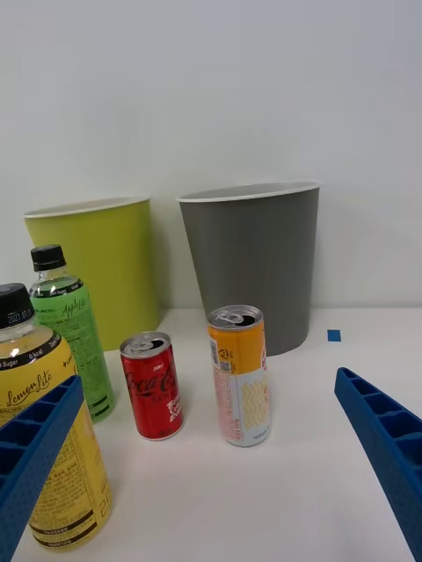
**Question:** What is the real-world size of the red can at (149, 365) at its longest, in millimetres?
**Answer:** 113 mm

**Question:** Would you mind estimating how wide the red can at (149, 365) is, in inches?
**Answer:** 1.9 in

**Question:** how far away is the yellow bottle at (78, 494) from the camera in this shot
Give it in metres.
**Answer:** 0.255 m

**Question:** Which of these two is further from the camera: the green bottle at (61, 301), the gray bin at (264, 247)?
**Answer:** The gray bin

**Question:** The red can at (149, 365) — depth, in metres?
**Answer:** 0.325 m

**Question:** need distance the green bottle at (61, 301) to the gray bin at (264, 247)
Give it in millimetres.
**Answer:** 243 mm

